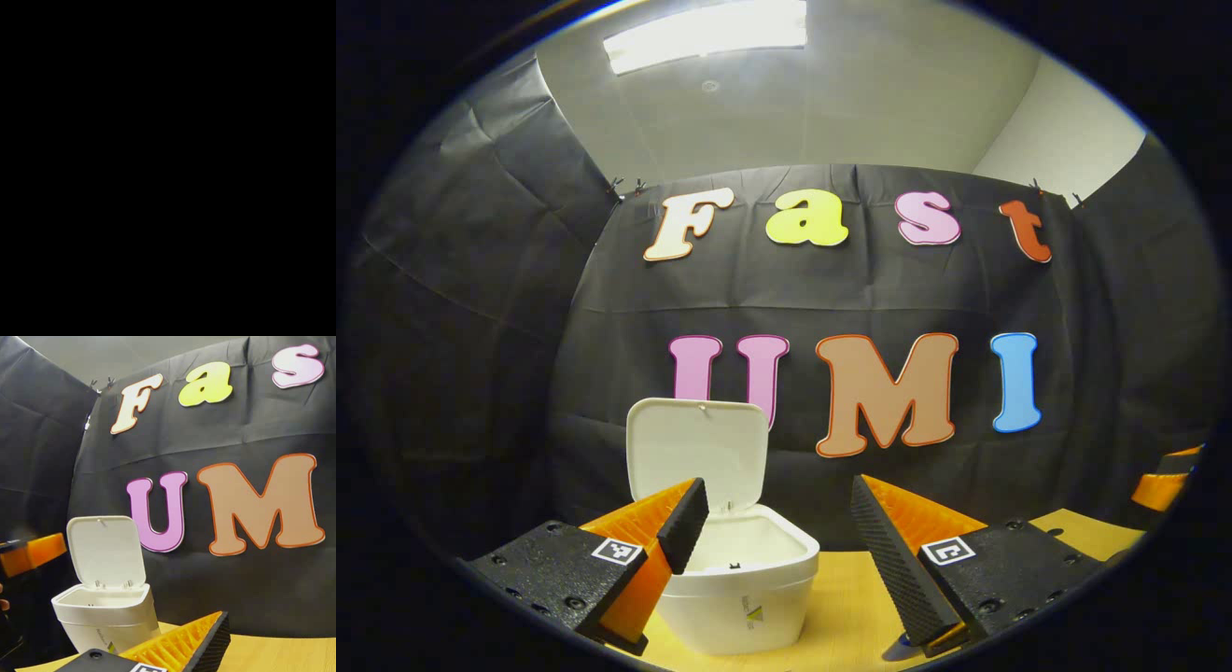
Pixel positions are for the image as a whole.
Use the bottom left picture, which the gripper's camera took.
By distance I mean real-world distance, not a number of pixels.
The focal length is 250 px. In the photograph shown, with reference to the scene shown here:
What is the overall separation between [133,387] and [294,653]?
1.224 m

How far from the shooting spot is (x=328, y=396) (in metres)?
0.518

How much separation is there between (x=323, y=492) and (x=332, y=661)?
46.9 centimetres

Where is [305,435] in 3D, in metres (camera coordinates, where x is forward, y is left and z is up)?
(0.539, -0.329, 0.209)

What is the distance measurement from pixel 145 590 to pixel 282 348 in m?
0.899

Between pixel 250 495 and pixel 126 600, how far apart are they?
417 mm

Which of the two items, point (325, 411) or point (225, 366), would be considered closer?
point (325, 411)

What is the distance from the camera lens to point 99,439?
104.1 cm

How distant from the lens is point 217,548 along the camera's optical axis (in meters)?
0.662

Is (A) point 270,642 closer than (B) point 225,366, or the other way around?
(A) point 270,642

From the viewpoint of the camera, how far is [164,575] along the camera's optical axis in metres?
0.776

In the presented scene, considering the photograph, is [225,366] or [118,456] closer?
[225,366]

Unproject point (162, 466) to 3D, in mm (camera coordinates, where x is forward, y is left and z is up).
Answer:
(808, 22, 134)

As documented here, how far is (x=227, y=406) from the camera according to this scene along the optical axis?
70.6cm

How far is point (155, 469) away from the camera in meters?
0.827

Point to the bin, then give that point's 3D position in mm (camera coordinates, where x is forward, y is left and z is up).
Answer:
(106,610), at (355, 116, -177)

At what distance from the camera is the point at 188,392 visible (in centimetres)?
81.6

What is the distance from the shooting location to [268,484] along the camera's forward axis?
0.583m
